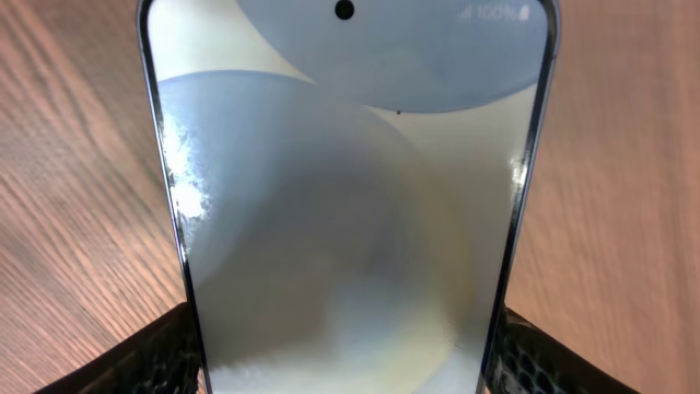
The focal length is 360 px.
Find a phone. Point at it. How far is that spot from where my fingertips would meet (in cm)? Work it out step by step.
Where the fingertips would meet: at (347, 323), depth ≈ 9.5 cm
Phone: at (350, 208), depth ≈ 7.5 cm
Ahead = object depth - fingertip depth = 7.5 - 9.5 = -2.0 cm
Right of the fingertips ≈ 0.1 cm
Down from the fingertips ≈ -3.1 cm
Straight-line distance = √(ahead² + right² + down²) = √((-2.0)² + 0.1² + (-3.1)²) = 3.7 cm
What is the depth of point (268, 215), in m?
0.075
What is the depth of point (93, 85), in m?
0.138
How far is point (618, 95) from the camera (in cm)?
15.2
